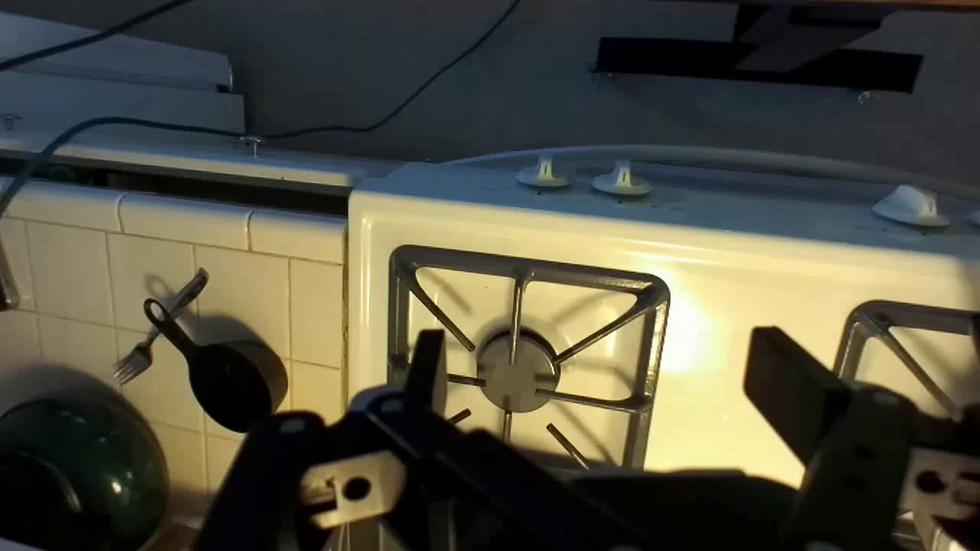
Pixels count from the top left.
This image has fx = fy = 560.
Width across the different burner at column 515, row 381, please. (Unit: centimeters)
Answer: 7.1
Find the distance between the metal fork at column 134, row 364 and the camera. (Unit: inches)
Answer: 24.7
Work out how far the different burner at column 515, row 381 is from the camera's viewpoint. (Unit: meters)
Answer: 0.549
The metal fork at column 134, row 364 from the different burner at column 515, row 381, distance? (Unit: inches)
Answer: 16.9
